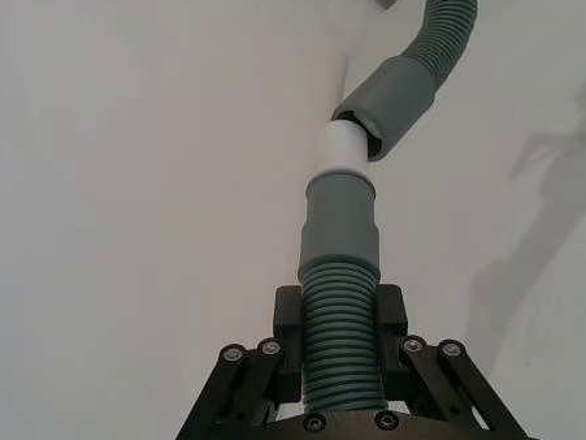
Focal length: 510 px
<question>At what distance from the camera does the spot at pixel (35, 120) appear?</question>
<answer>That's 44.8 centimeters.</answer>
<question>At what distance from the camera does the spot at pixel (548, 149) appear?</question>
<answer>That's 38.6 centimeters.</answer>
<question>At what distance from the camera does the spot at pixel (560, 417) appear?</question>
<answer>That's 24.5 centimeters.</answer>
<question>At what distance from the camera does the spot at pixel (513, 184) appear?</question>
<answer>That's 38.7 centimeters.</answer>
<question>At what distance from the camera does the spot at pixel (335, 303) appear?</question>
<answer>That's 16.3 centimeters.</answer>
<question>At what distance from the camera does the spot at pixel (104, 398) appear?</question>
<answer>That's 38.3 centimeters.</answer>
